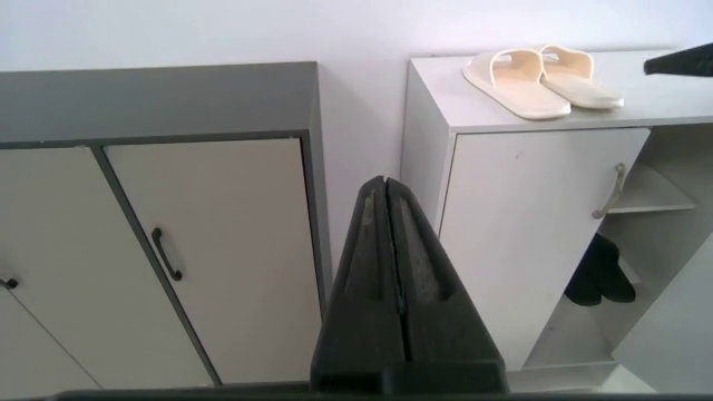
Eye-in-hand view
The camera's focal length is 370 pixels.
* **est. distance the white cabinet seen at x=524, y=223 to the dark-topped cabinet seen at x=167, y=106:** 567 mm.
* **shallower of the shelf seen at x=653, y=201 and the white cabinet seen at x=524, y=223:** The white cabinet.
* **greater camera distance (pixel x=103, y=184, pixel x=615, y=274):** Pixel x=615, y=274.
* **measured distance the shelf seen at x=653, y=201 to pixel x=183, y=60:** 947 mm.
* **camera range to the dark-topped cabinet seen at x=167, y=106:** 517 mm.
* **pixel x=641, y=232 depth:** 809 mm.
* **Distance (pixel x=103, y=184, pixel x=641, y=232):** 1034 mm.
